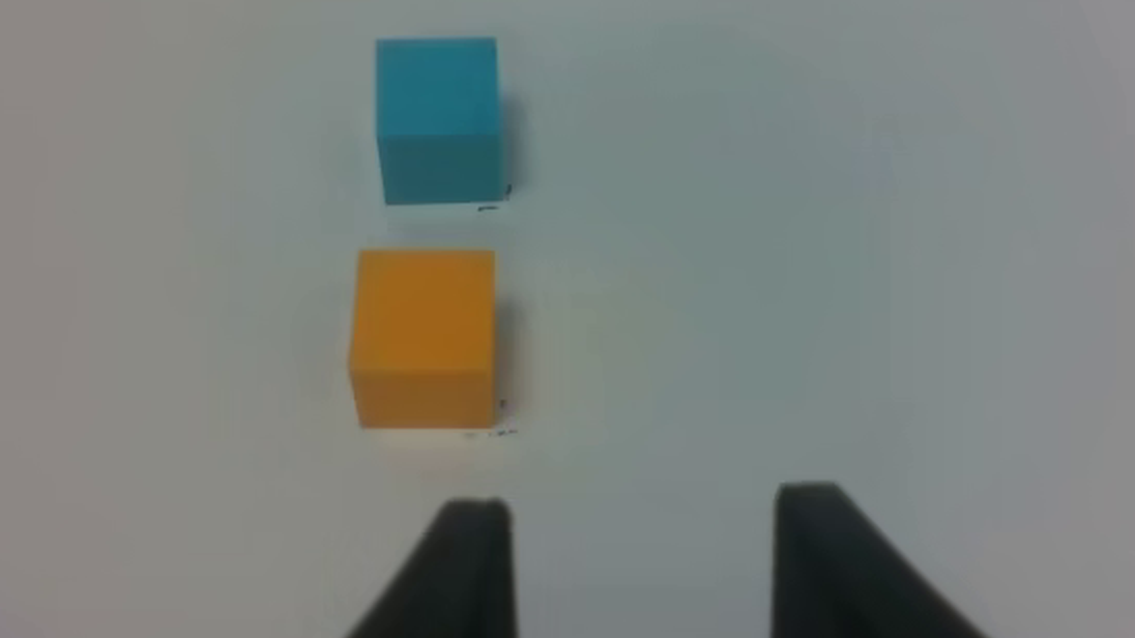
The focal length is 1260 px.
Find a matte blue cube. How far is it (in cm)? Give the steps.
Pixel: (435, 88)
Edges: (437, 40), (442, 202)
Apparent span = sqrt((442 - 437)^2 + (202 - 40)^2) = 162 px
True span: about 5.5 cm
Depth = focal length * true span / apparent span = 1260 * 5.5 / 162 = 42.8 cm
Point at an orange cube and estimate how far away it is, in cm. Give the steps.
Pixel: (423, 336)
Edges: (421, 251), (421, 425)
Apparent span = 425 - 251 = 174 px
True span: about 5.3 cm
Depth = focal length * true span / apparent span = 1260 * 5.3 / 174 = 38.4 cm
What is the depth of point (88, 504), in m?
0.37
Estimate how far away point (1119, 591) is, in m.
0.37
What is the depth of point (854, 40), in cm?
49.5
